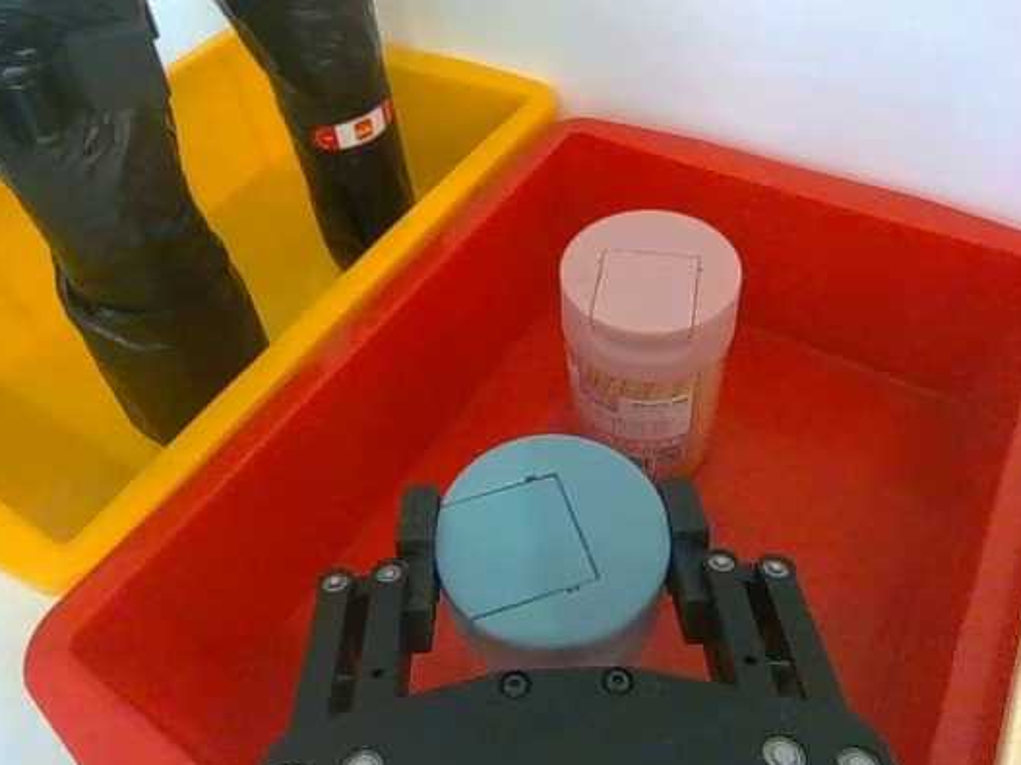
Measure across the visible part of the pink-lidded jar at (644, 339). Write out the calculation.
Actual size ≈ 4.5 cm
Opposite edges: (563, 329), (727, 350)
Apparent size = sqrt((727 - 563)^2 + (350 - 329)^2) = 165 px
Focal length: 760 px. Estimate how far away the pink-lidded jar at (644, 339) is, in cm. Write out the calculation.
Distance = focal length * actual size / apparent size = 760 * 4.5 / 165 = 20.7 cm
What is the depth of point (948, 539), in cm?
20.8
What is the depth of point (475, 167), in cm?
27.0
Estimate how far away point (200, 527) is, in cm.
18.7
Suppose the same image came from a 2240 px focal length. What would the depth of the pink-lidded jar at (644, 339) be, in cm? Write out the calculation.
Distance = focal length * actual size / apparent size = 2240 * 4.5 / 165 = 61.1 cm
